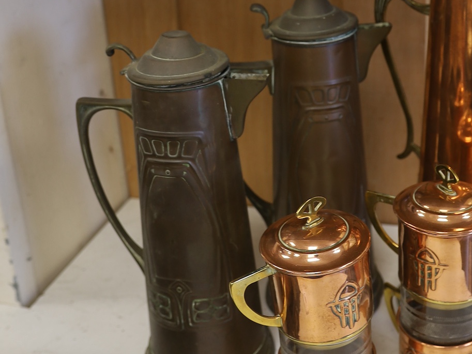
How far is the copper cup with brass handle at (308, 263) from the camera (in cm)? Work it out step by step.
Edge pixels: (314, 196), (314, 346)
Actual size ≈ 11.8 cm
Size in the image = 346 − 196 = 150 px
Focal length ≈ 820 px
Distance from the camera = focal length × actual size ÷ size in the image = 820 × 11.8 ÷ 150 = 64.5 cm
